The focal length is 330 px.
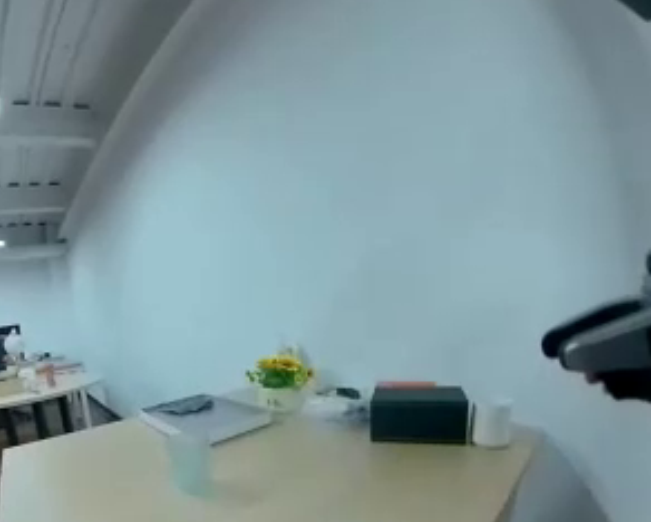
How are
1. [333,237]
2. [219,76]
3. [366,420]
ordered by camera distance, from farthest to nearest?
1. [219,76]
2. [333,237]
3. [366,420]

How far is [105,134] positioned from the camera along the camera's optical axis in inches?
94.67

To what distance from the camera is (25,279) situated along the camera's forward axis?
394.0cm

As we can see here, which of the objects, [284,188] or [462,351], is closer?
[462,351]

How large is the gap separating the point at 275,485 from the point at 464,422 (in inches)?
16.29

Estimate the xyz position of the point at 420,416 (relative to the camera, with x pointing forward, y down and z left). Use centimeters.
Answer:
(66.7, 30.6, -21.2)

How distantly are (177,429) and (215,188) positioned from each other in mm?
1172

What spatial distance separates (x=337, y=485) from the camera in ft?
1.607

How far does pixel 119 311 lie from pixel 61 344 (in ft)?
9.670

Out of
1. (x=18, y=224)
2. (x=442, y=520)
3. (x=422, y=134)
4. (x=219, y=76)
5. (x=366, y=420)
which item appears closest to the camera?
(x=442, y=520)

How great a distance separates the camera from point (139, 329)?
226.2 cm

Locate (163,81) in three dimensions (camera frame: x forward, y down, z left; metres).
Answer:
(1.978, -1.188, 0.913)

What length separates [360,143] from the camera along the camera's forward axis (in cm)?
108.6

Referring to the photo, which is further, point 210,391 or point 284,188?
point 210,391

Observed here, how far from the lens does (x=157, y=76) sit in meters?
2.007

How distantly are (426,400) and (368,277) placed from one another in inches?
17.39

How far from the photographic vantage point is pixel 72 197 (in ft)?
10.976

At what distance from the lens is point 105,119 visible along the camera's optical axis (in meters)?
2.409

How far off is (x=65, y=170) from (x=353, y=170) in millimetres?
3833

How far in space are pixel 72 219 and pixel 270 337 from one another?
3969 mm

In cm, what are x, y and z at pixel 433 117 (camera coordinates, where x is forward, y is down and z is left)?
(94.1, -38.3, -28.9)

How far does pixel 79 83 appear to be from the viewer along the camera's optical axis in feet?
7.222

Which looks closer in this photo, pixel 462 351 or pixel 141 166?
pixel 462 351
